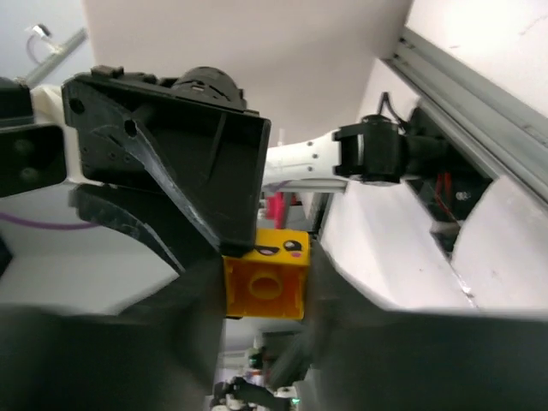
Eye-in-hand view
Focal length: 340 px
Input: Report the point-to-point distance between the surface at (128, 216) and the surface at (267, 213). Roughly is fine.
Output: 1370 mm
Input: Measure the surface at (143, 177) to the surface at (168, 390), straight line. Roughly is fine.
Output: 144 mm
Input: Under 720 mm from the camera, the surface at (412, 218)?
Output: Yes
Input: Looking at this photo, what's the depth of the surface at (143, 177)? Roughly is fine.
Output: 192 mm
